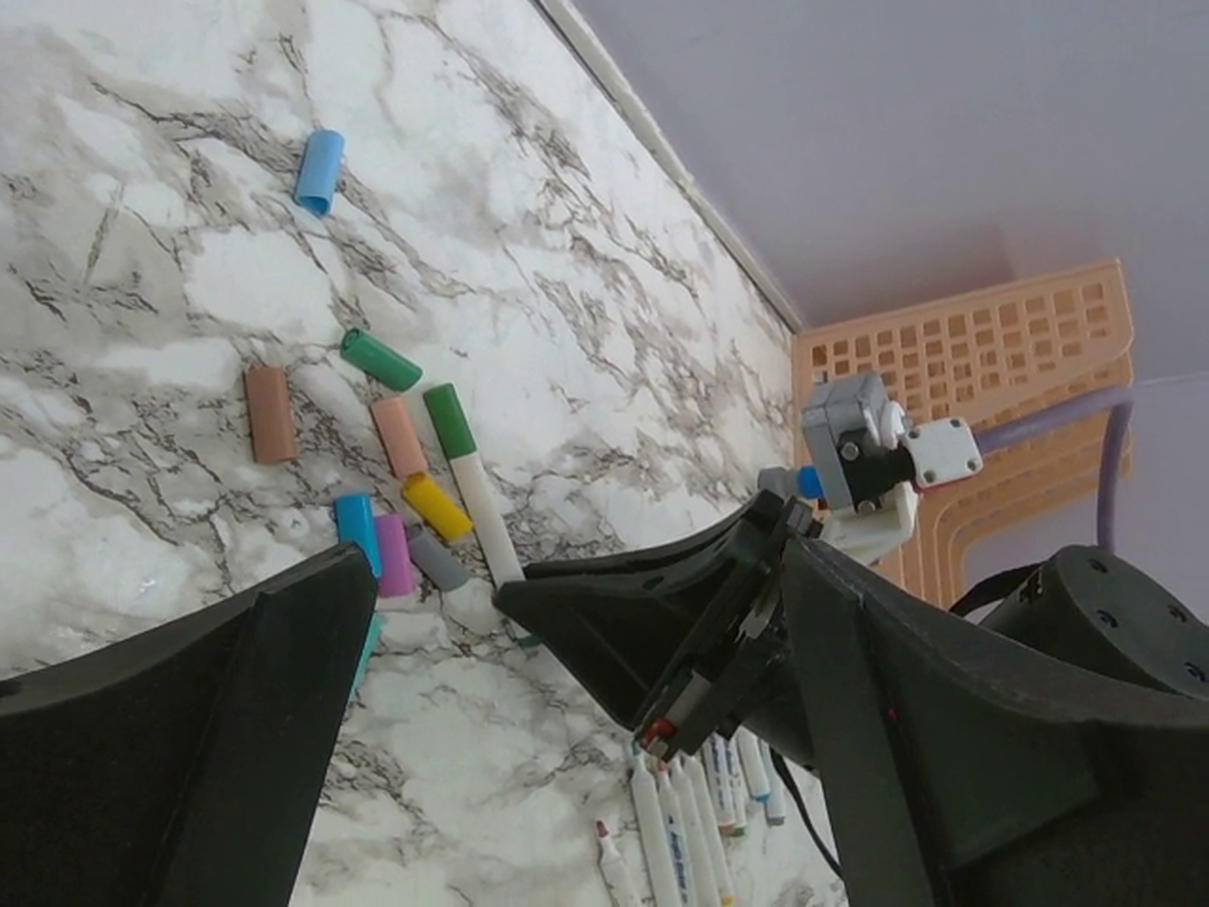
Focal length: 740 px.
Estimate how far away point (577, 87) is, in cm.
44.8
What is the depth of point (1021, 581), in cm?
24.5
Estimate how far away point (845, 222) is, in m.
0.645
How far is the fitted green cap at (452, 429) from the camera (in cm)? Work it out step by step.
Real span ≈ 2.9 cm
Edges: (437, 388), (462, 454)
Span in pixels = √((462 − 437)² + (454 − 388)²) = 71 px
Distance = focal length × real span ÷ span in pixels = 740 × 2.9 ÷ 71 = 30.2 cm
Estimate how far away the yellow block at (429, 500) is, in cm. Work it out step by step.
Real span ≈ 3.2 cm
Edges: (407, 478), (463, 534)
Span in pixels = √((463 − 407)² + (534 − 478)²) = 79 px
Distance = focal length × real span ÷ span in pixels = 740 × 3.2 ÷ 79 = 30.0 cm
